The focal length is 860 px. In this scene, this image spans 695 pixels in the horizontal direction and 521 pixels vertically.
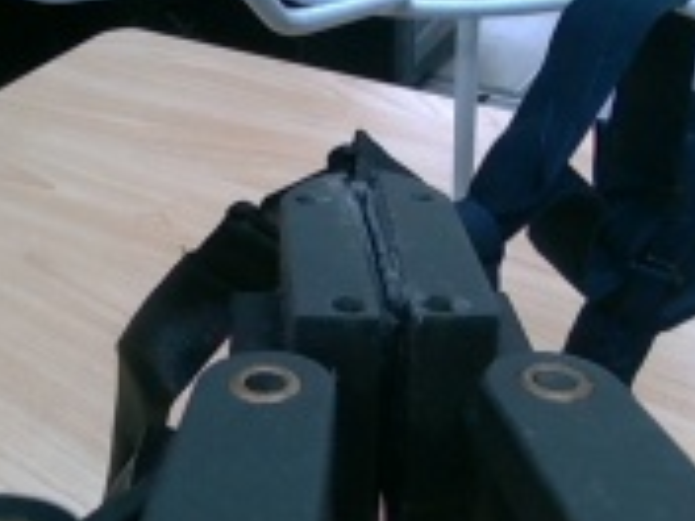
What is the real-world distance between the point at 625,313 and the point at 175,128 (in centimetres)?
38.8

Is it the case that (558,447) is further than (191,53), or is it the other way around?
(191,53)

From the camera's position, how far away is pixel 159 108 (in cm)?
54.7

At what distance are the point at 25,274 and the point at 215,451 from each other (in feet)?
1.268

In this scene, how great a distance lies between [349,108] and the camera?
0.536 metres

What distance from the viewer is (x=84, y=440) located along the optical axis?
33.6 cm

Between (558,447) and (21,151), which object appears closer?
(558,447)

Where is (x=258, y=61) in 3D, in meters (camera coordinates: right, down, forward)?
(-0.064, -0.142, 0.598)

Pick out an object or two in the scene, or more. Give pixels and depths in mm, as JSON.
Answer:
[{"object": "strap", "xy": [641, 148], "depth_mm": 170}]

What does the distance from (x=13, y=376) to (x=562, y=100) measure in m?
0.293

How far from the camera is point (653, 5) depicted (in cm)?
13.9

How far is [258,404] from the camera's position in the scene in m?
0.068

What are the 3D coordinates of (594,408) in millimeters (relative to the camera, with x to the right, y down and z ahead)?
(19, 12, 70)

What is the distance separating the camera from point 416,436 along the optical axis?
82 millimetres

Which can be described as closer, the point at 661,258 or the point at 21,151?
the point at 661,258

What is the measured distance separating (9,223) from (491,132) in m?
0.278

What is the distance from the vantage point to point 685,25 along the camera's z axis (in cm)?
14.6

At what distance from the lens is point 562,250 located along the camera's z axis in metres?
0.185
